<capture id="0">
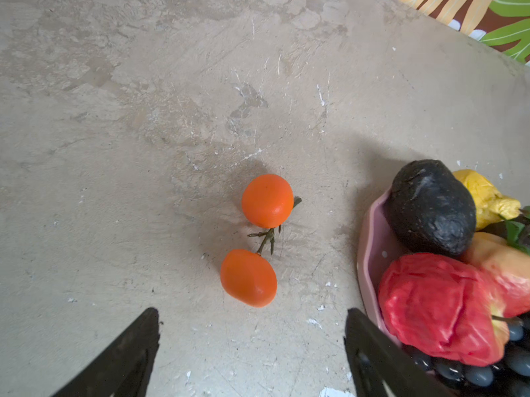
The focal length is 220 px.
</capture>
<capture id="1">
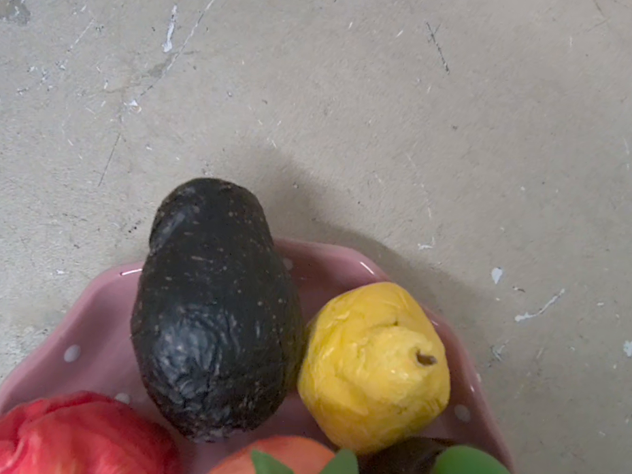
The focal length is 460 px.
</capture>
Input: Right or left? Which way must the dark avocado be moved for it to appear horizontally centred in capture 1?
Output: right
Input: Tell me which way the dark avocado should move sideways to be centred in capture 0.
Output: left
